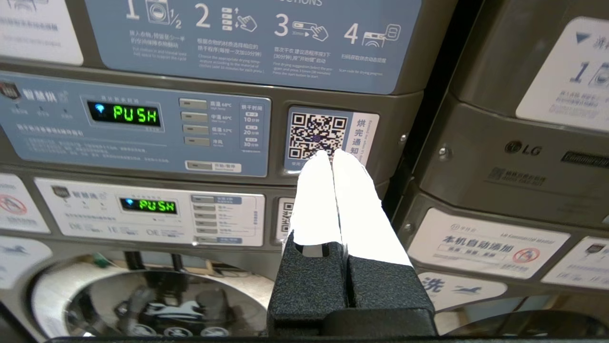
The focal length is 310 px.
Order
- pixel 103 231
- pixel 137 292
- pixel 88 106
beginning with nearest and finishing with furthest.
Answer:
pixel 88 106
pixel 103 231
pixel 137 292

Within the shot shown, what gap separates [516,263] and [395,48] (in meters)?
0.387

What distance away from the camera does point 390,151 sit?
0.382 m

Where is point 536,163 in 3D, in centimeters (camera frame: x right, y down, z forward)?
(26.3, -1.1, 35.1)

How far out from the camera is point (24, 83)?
0.973 feet

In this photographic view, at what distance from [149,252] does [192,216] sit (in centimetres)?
12.7

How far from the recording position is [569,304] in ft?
1.800

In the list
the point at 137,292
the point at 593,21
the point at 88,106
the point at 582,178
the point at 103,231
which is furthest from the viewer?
the point at 137,292

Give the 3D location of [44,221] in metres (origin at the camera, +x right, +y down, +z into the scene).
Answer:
(-0.357, 0.066, 0.419)

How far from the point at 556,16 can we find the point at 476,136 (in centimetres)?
12.6

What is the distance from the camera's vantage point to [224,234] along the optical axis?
441 mm

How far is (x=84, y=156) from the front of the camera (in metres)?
0.349

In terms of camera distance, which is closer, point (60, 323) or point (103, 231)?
point (103, 231)

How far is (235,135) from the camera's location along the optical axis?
0.338 metres

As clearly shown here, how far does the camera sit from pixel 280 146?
355 mm

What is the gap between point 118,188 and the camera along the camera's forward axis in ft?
1.254

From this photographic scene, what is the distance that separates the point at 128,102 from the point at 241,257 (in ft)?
0.903

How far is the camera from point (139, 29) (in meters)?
0.269

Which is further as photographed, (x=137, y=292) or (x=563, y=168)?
(x=137, y=292)

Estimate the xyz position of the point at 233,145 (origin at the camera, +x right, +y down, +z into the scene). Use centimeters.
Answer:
(-8.1, -3.1, 34.7)

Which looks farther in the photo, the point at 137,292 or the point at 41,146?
the point at 137,292

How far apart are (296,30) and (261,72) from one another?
0.166 feet

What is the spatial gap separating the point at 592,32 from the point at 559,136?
4.17 inches
